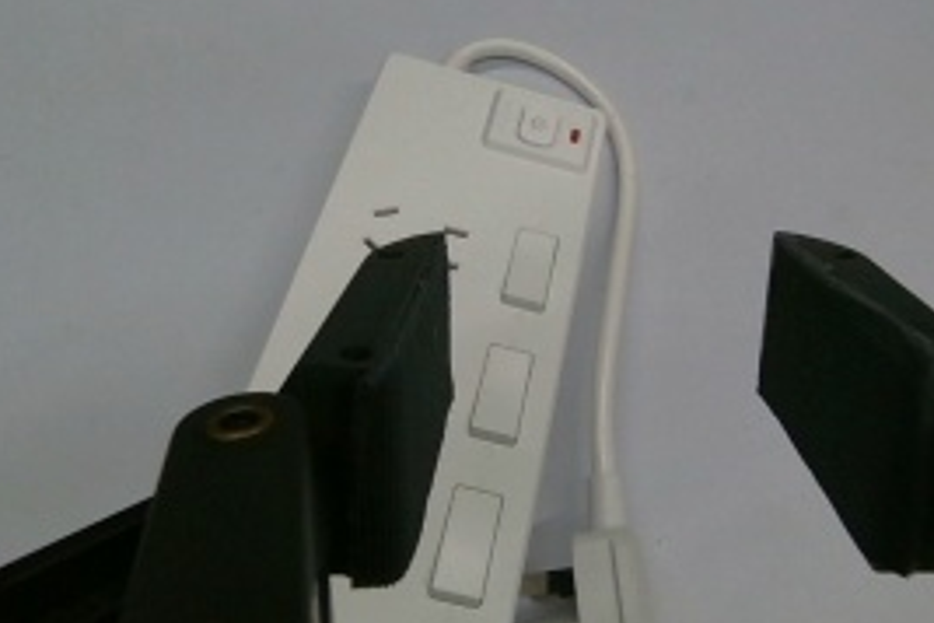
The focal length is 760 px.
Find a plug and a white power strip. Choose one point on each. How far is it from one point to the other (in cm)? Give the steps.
Plug: at (603, 551), depth: about 19.9 cm
White power strip: at (477, 155), depth: about 26.3 cm
Gap across the image: about 12.1 cm
Depth gap = 26.3 - 19.9 = 6.4 cm
Distance = sqrt(gap across the image^2 + depth gap^2) = sqrt(12.1^2 + 6.4^2) = 13.7 cm
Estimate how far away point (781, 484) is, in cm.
25.3
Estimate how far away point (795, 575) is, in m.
0.240
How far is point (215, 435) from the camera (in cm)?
7.1
